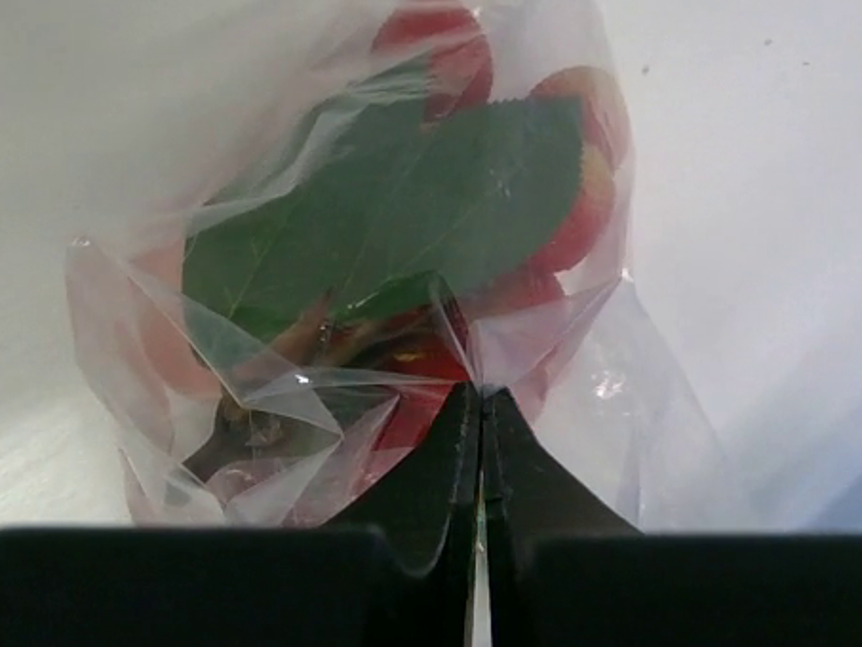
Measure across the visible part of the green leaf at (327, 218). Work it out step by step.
Physical size ≈ 10.8 cm
Opposite edges: (188, 246), (580, 168)
Size in the image = √((580 - 188)² + (246 - 168)²) = 400 px
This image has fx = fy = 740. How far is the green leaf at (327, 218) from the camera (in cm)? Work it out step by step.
Depth = focal length × physical size / size in the image = 740 × 10.8 / 400 = 20.0 cm
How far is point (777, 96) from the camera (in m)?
0.386
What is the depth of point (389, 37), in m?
0.248
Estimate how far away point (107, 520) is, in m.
0.219
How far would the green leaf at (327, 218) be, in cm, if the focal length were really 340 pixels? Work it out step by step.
Depth = focal length × physical size / size in the image = 340 × 10.8 / 400 = 9.2 cm
